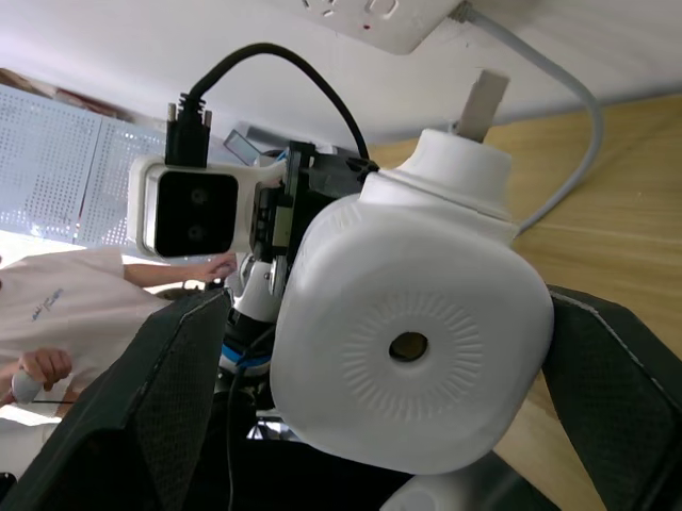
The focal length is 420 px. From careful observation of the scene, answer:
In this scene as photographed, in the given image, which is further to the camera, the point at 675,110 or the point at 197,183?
the point at 675,110

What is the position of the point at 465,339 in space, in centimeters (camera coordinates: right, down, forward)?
(2.6, 1.7, 8.6)

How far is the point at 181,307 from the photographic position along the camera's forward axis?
8.0 centimetres

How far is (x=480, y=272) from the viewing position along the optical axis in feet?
0.262

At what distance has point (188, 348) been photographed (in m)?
0.075

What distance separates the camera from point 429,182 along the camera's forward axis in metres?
0.085

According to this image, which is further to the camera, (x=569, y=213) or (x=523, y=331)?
(x=569, y=213)

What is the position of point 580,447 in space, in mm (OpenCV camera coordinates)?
(46, 36, 79)

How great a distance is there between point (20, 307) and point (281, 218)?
3.633 feet

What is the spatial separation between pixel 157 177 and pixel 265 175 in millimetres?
51

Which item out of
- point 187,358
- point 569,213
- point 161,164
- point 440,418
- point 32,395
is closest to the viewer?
point 187,358

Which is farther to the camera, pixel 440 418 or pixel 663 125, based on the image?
pixel 663 125

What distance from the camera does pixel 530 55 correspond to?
0.251 metres

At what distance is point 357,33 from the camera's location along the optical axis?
0.870 feet

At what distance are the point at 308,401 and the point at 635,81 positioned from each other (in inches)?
13.83

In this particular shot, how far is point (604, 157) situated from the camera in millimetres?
316

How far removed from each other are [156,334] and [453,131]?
75 mm

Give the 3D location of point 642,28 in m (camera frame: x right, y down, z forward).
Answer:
(0.185, -0.142, 0.250)

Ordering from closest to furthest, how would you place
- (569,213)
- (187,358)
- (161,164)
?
(187,358), (161,164), (569,213)

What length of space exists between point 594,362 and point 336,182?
0.477 ft

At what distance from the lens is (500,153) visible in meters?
0.087

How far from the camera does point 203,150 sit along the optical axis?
18.8cm

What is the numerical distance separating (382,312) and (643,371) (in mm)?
44
